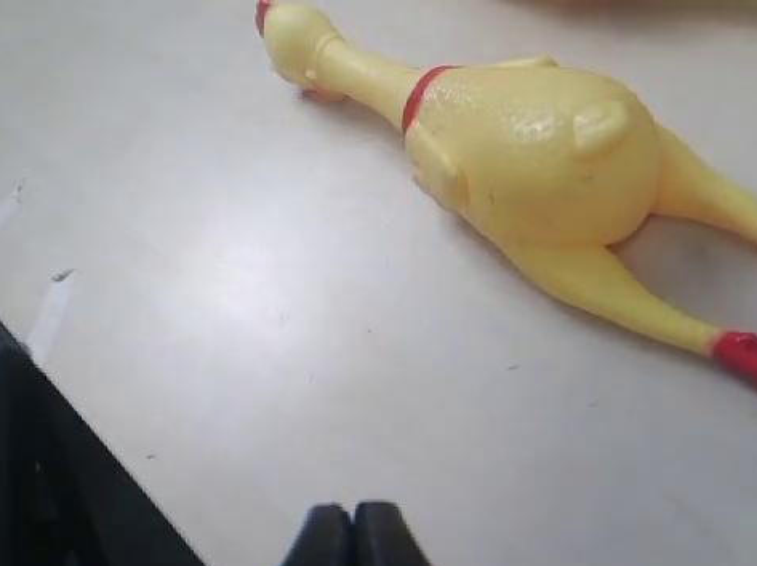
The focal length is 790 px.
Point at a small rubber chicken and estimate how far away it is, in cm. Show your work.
Location: (538, 151)
Edges: (504, 253), (627, 89)
Apparent size = sqrt((627 - 504)^2 + (253 - 89)^2) = 205 px
Actual size ≈ 8.6 cm
Distance from the camera = focal length * actual size / apparent size = 790 * 8.6 / 205 = 33.1 cm
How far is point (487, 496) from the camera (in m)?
0.34
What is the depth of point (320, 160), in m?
0.48
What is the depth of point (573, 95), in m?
0.33
